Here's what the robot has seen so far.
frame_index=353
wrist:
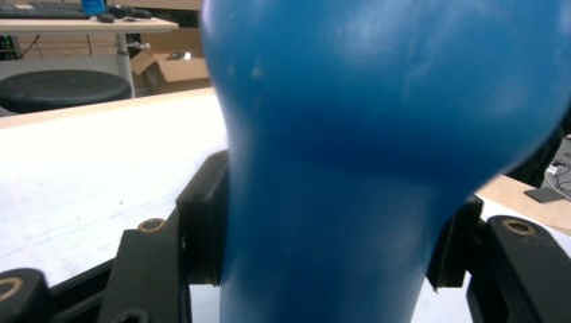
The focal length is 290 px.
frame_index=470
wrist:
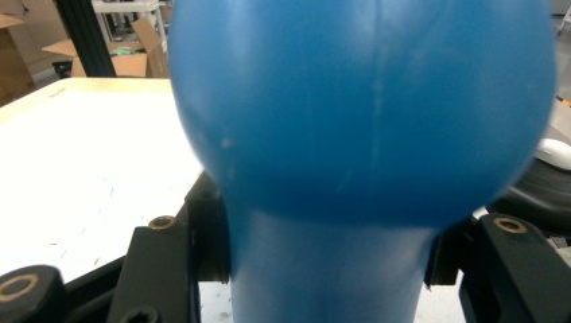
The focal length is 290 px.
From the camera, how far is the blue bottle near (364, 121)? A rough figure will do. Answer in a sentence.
I'd say 44 millimeters.
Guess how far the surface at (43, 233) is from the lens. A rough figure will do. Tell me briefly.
About 207 millimeters from the camera.
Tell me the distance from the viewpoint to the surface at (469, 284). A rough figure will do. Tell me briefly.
73 millimeters or so.
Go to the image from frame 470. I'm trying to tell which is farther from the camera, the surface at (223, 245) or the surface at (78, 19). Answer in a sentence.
That would be the surface at (78, 19).
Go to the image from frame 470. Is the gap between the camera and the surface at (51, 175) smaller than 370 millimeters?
yes
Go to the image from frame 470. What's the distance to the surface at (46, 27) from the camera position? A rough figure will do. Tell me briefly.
Around 2583 millimeters.
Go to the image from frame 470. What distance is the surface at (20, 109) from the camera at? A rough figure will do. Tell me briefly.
About 382 millimeters.
